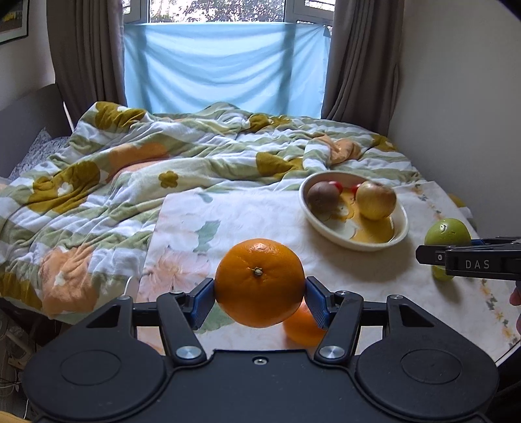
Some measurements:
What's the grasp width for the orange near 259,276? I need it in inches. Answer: 2.0 inches, roughly.
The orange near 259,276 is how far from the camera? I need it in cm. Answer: It's about 12.5 centimetres away.
